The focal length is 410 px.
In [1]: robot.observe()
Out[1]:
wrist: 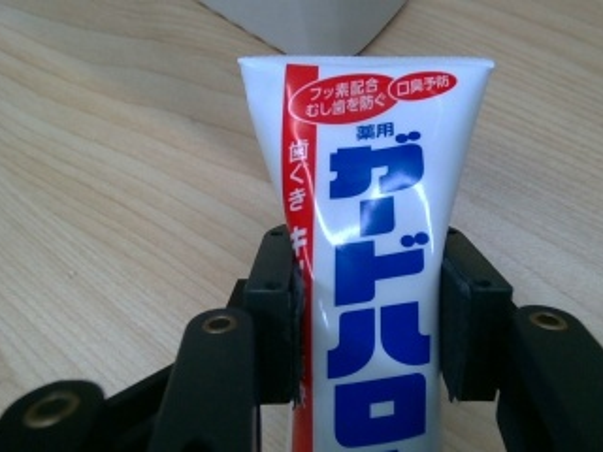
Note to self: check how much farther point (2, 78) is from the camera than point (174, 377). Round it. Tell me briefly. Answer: Depth-wise, point (2, 78) exceeds point (174, 377) by 13 cm.
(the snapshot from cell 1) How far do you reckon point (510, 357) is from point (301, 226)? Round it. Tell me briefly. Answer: The distance from point (510, 357) to point (301, 226) is 4 cm.
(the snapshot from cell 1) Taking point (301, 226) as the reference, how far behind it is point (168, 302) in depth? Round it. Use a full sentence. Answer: Along the optical axis, point (168, 302) lies beyond point (301, 226) by 7 cm.
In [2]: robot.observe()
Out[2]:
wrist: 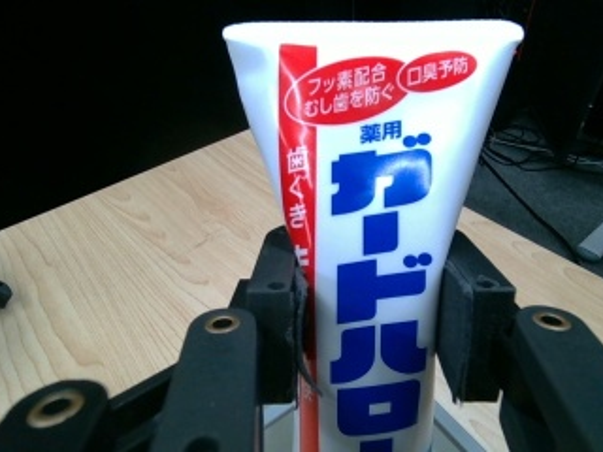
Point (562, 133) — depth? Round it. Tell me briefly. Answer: The camera's distance to point (562, 133) comes out to 165 cm.
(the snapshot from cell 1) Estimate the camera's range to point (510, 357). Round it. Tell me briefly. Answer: The camera is separated from point (510, 357) by 7 cm.
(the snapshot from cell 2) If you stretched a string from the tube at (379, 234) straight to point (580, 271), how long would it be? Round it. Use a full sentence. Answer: Taking depth into account, the tube at (379, 234) and point (580, 271) are 35 cm apart.
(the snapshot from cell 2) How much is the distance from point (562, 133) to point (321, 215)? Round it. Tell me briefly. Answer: From point (562, 133) to point (321, 215) it is 196 cm.
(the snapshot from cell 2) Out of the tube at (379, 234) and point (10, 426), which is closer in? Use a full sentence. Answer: Looking at the tube at (379, 234) and point (10, 426), the camera sits closer to point (10, 426).
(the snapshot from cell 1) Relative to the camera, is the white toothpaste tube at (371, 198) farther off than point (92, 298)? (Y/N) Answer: N
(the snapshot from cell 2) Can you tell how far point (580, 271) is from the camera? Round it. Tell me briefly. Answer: The camera depth at point (580, 271) is 34 cm.
